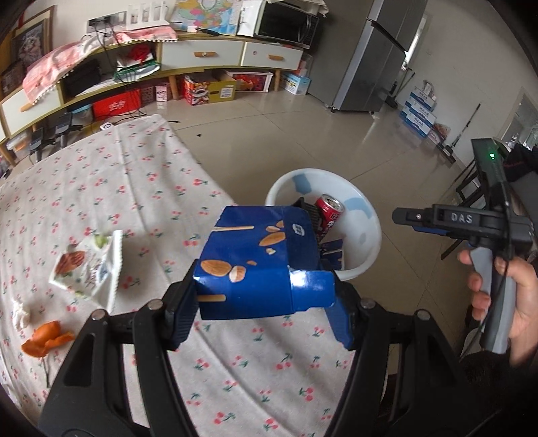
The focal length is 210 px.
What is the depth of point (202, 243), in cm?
20.6
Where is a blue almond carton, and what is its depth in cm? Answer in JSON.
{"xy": [258, 264], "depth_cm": 9.3}
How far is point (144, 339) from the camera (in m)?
0.05
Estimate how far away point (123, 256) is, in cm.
17.3
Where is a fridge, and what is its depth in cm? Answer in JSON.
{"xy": [355, 52], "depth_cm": 96.4}
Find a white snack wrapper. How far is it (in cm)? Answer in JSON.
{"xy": [88, 270], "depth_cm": 14.7}
